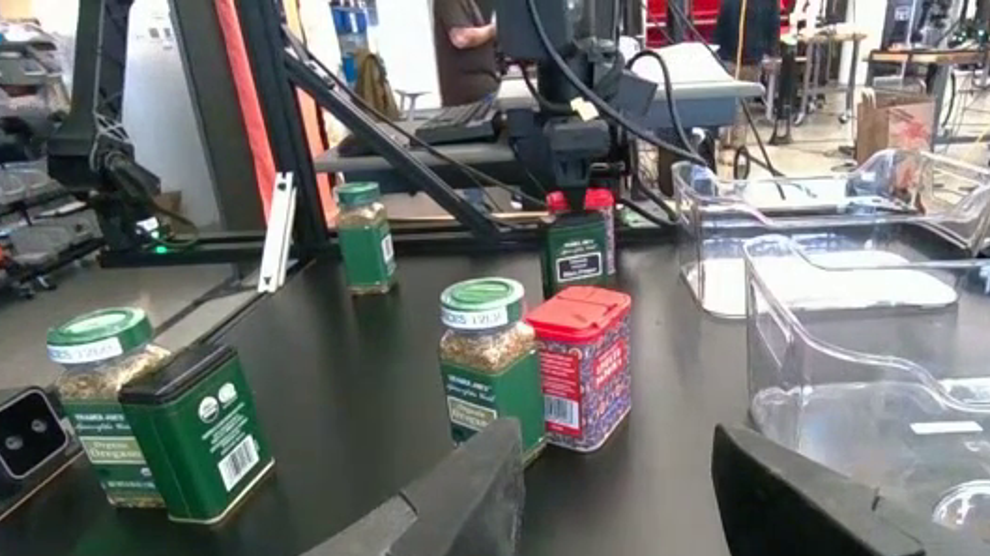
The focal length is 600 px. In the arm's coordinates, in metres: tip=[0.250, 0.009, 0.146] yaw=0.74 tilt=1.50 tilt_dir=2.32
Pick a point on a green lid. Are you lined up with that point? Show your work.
Green lid: at (103, 334)
Going straight down, the gripper lands: below the picture
Gap right in the picture ≈ -0.254 m
Gap up in the picture ≈ 0.192 m
Picture right, in the arm's axes = (cos(yaw), sin(yaw)) = (cos(0.74), sin(0.74)) = (0.738, 0.674)
Picture up, in the arm's axes = (-sin(yaw), cos(yaw)) = (-0.674, 0.738)
Move = gap right * picture right + gap up * picture up = -0.254 * (0.738, 0.674) + 0.192 * (-0.674, 0.738) = (-0.317, -0.030) m
Target = tip + move = (0.250, 0.009) + (-0.317, -0.030) = (-0.067, -0.021) m
Distance to move = sqrt((-0.317)^2 + (-0.030)^2) = 0.318 m
Lined up (within 0.02 m)? 0.318 >= 0.02, so no
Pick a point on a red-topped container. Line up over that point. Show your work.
Red-topped container: at (579, 321)
Going straight down, the gripper lands: below the picture
Gap right in the picture ≈ -0.005 m
Gap up in the picture ≈ 0.235 m
Picture right, in the arm's axes = (cos(yaw), sin(yaw)) = (cos(0.74), sin(0.74)) = (0.738, 0.674)
Picture up, in the arm's axes = (-sin(yaw), cos(yaw)) = (-0.674, 0.738)
Move = gap right * picture right + gap up * picture up = -0.005 * (0.738, 0.674) + 0.235 * (-0.674, 0.738) = (-0.162, 0.170) m
Target = tip + move = (0.250, 0.009) + (-0.162, 0.170) = (0.088, 0.179) m
Distance to move = sqrt((-0.162)^2 + 0.170^2) = 0.235 m
Lined up already (within 0.02 m)? 0.235 >= 0.02, so no
